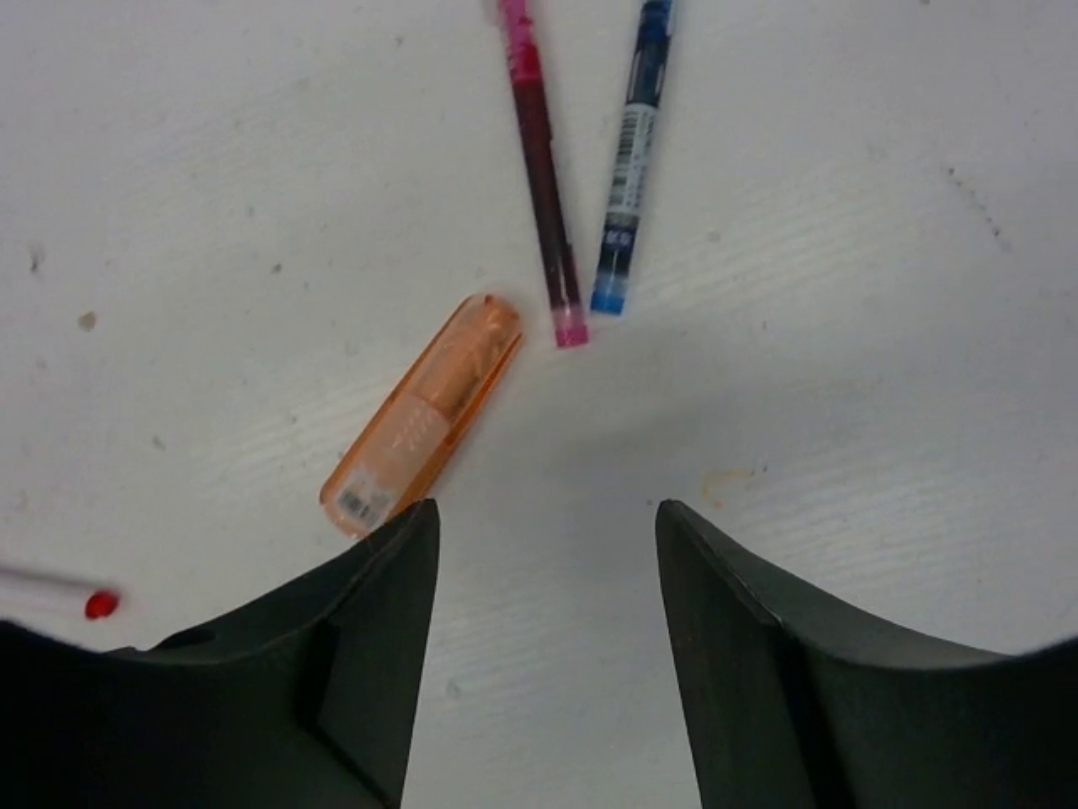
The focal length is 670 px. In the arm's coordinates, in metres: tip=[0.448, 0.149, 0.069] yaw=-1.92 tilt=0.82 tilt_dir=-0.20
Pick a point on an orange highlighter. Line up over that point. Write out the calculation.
Orange highlighter: pixel (421, 417)
Going straight down, the gripper lands at: (577, 461)
Offset right in the image ≈ -0.044 m
Offset up in the image ≈ 0.014 m
Image right, in the arm's axes = (cos(yaw), sin(yaw)) = (cos(-1.92), sin(-1.92)) = (-0.342, -0.940)
Image up, in the arm's axes = (-sin(yaw), cos(yaw)) = (0.940, -0.342)
Move = offset right × image right + offset up × image up = -0.044 × (-0.342, -0.940) + 0.014 × (0.940, -0.342) = (0.028, 0.037) m
Goal = tip + move = (0.448, 0.149) + (0.028, 0.037) = (0.476, 0.186) m
Length of the move = √(0.028² + 0.037²) = 0.046 m
Lined up to begin with (within 0.02 m)? 0.046 ≥ 0.02, so no
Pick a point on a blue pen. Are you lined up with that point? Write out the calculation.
Blue pen: pixel (627, 152)
Going straight down, the gripper lands at: (577, 461)
Offset right in the image ≈ 0.016 m
Offset up in the image ≈ 0.089 m
Image right, in the arm's axes = (cos(yaw), sin(yaw)) = (cos(-1.92), sin(-1.92)) = (-0.342, -0.940)
Image up, in the arm's axes = (-sin(yaw), cos(yaw)) = (0.940, -0.342)
Move = offset right × image right + offset up × image up = 0.016 × (-0.342, -0.940) + 0.089 × (0.940, -0.342) = (0.078, -0.045) m
Goal = tip + move = (0.448, 0.149) + (0.078, -0.045) = (0.526, 0.104) m
Length of the move = √(0.078² + (-0.045)²) = 0.090 m
Lined up (within 0.02 m)? 0.090 ≥ 0.02, so no
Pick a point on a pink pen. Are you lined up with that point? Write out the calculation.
Pink pen: pixel (539, 160)
Going straight down, the gripper lands at: (577, 461)
Offset right in the image ≈ -0.009 m
Offset up in the image ≈ 0.087 m
Image right, in the arm's axes = (cos(yaw), sin(yaw)) = (cos(-1.92), sin(-1.92)) = (-0.342, -0.940)
Image up, in the arm's axes = (-sin(yaw), cos(yaw)) = (0.940, -0.342)
Move = offset right × image right + offset up × image up = -0.009 × (-0.342, -0.940) + 0.087 × (0.940, -0.342) = (0.085, -0.021) m
Goal = tip + move = (0.448, 0.149) + (0.085, -0.021) = (0.533, 0.128) m
Length of the move = √(0.085² + (-0.021)²) = 0.088 m
Lined up (within 0.02 m)? 0.088 ≥ 0.02, so no
